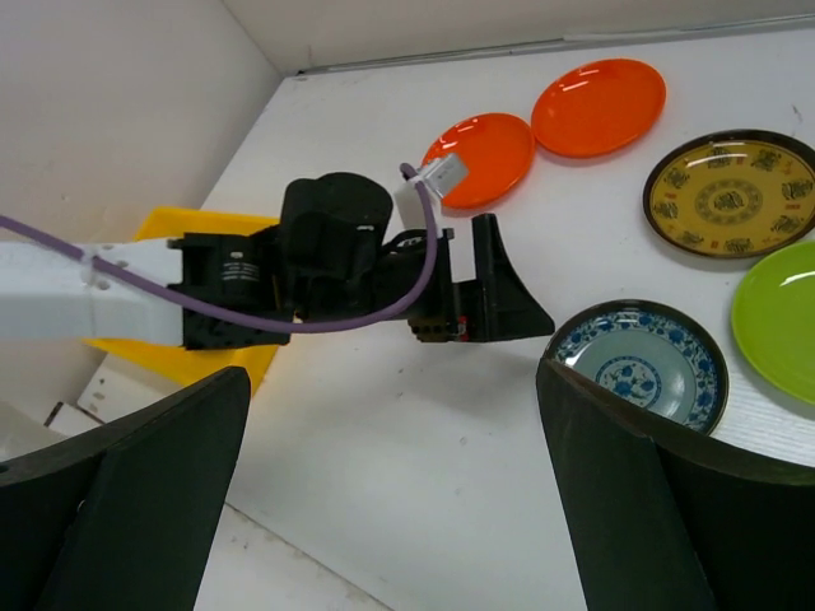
The separation between the fingertips and the plate near <637, 363> measures 360mm.
